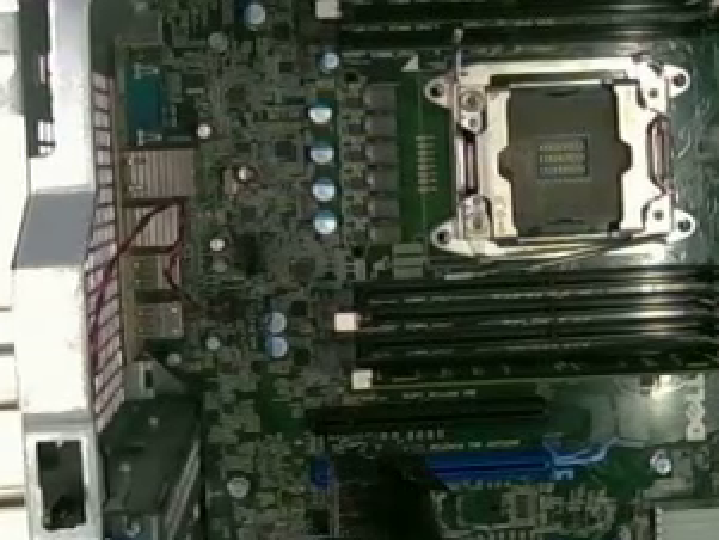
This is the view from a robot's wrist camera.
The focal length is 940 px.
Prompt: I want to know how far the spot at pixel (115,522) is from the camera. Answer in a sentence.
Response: Measured from the camera, the spot at pixel (115,522) is 25.3 centimetres away.

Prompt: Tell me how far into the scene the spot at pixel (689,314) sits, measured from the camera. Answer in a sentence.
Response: The camera sees the spot at pixel (689,314) at a depth of 36.6 centimetres.

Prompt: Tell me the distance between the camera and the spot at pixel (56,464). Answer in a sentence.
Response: The depth at the spot at pixel (56,464) is 21.2 centimetres.

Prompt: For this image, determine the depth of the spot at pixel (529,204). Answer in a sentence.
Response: The camera is separated from the spot at pixel (529,204) by 36.0 centimetres.

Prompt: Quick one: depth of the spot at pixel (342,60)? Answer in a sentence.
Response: In this image, the depth of the spot at pixel (342,60) is roughly 35.1 centimetres.

